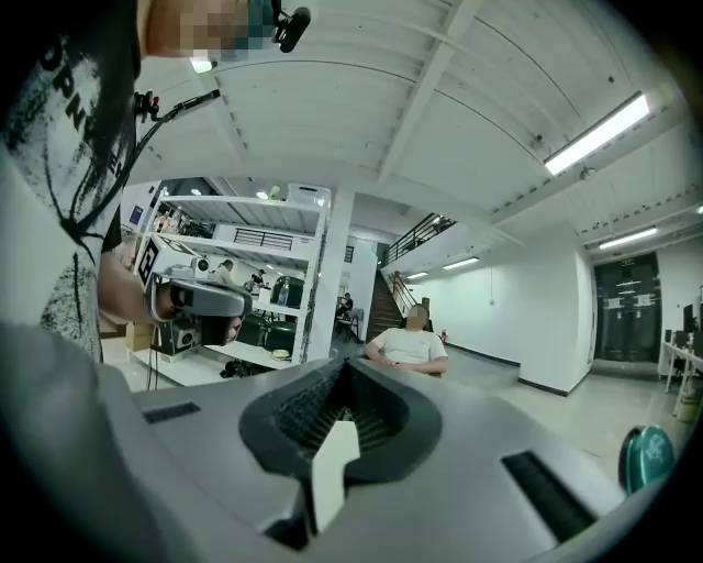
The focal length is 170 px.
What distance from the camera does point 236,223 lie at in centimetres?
177.5

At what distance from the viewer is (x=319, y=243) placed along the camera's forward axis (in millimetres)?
1249

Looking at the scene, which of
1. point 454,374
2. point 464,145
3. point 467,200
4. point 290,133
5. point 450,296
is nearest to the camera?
point 464,145

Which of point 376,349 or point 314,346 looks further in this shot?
point 314,346

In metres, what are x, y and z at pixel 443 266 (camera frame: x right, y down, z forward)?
(2.857, -0.328, 4.730)

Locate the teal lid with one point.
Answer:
(649, 456)

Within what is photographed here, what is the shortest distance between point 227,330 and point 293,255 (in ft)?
3.678

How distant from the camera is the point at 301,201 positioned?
4.690ft

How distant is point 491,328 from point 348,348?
3272 mm

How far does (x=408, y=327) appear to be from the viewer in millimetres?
1434

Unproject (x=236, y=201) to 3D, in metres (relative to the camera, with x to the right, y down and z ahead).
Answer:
(-1.037, -0.685, 1.248)

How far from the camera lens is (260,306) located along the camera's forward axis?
1150mm

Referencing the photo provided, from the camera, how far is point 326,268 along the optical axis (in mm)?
1683

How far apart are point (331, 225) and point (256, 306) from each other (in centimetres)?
112.5

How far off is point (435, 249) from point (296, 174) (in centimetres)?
354.3

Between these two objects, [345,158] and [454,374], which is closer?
[345,158]

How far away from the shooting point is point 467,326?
3680 millimetres

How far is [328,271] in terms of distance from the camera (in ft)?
5.514
